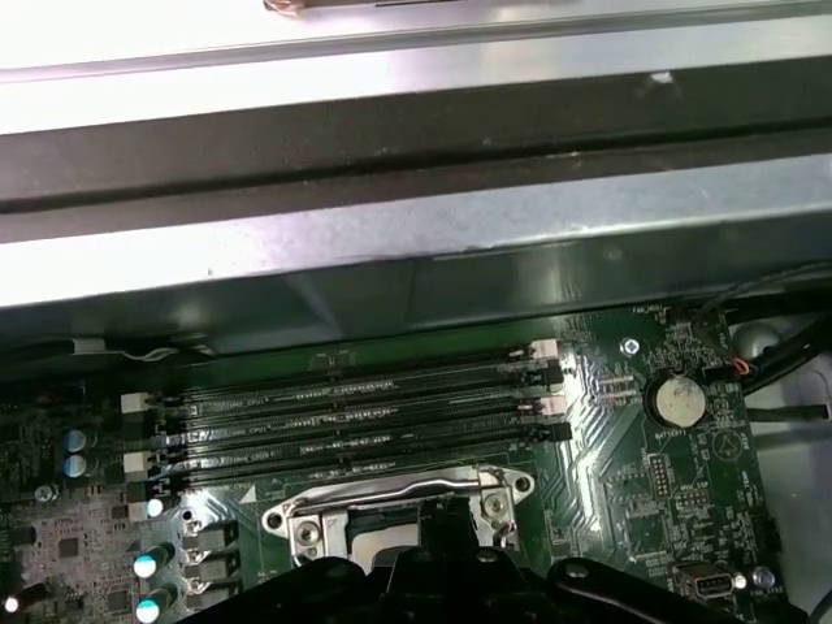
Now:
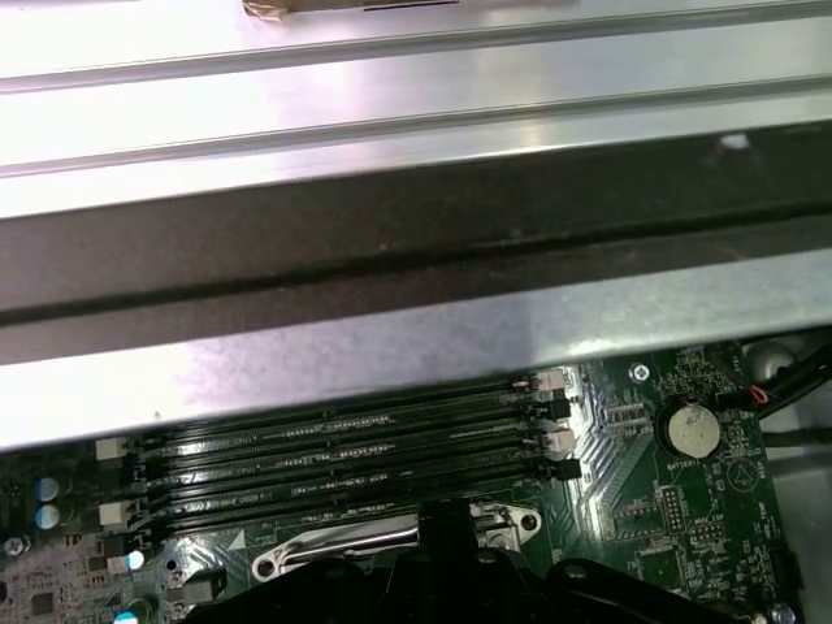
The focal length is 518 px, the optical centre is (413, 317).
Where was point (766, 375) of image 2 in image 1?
[752, 353]
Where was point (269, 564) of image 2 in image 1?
[278, 517]
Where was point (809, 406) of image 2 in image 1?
[794, 386]
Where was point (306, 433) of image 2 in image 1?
[314, 396]
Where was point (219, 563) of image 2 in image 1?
[231, 515]
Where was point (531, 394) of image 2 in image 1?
[526, 364]
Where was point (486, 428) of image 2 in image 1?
[484, 395]
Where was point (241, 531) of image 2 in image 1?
[252, 485]
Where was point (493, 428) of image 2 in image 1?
[490, 395]
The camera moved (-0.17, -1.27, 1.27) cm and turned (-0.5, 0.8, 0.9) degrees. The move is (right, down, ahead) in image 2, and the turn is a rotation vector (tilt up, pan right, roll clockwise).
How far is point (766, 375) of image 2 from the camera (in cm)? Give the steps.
In image 1: (752, 353)
Lens distortion: small
Corrected for the turn = (752, 353) rotated by (0.5, -0.8, -0.9) degrees = (742, 343)
Shift in y = 343 − 375 = -32 px
Pixels from centre = 343 − 317 = 26 px
Depth = (focal length × move down − pixels from centre × move ahead) / shift = (518 × (-1.27) − 26 × 1.27) / (-32) = (-657.86 − 33.02) / (-32) = -690.88 / (-32) = 21.6 cm
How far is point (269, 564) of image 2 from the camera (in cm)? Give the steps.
In image 1: (278, 517)
Lens distortion: small
Corrected for the turn = (278, 517) rotated by (0.5, -0.8, -0.9) degrees = (274, 515)
Shift in y = 515 − 564 = -49 px
Pixels from centre = 515 − 317 = 198 px
Depth = (focal length × move down − pixels from centre × move ahead) / shift = (518 × (-1.27) − 198 × 1.27) / (-49) = (-657.86 − 251.46) / (-49) = -909.32 / (-49) = 18.6 cm
